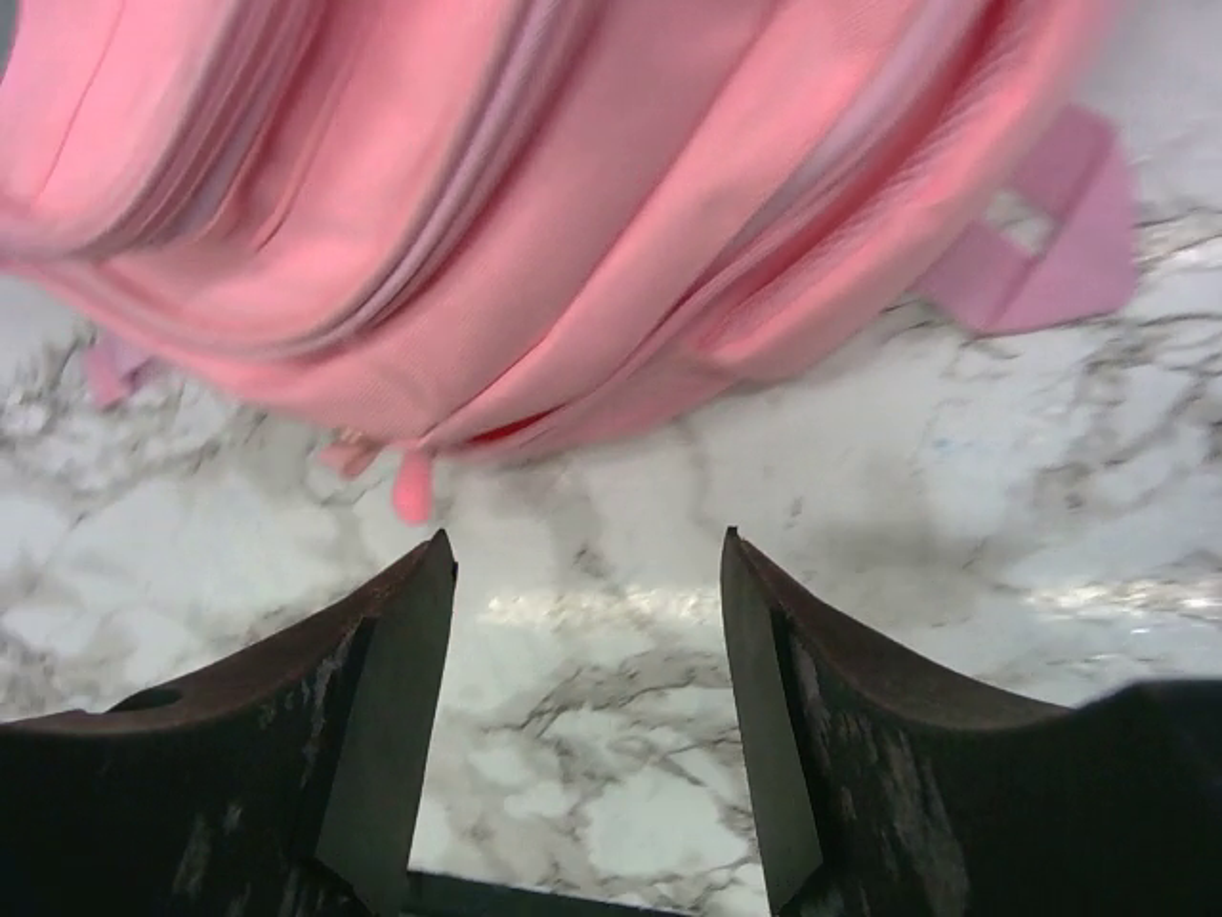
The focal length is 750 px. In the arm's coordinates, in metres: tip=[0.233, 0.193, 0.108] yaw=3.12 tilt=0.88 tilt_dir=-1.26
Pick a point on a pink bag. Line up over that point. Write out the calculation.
Pink bag: at (489, 228)
Going straight down, the gripper lands at: (708, 507)
Gap right in the picture ~ -0.013 m
Gap up in the picture ~ 0.065 m
Picture right, in the arm's axes = (cos(yaw), sin(yaw)) = (cos(3.12), sin(3.12)) = (-1.000, 0.022)
Picture up, in the arm's axes = (-sin(yaw), cos(yaw)) = (-0.022, -1.000)
Move = gap right * picture right + gap up * picture up = -0.013 * (-1.000, 0.022) + 0.065 * (-0.022, -1.000) = (0.012, -0.065) m
Goal = tip + move = (0.233, 0.193) + (0.012, -0.065) = (0.245, 0.128) m
Length of the move = sqrt(0.012**2 + (-0.065)**2) = 0.066 m
Lined up already (within 0.02 m)? 0.066 >= 0.02, so no
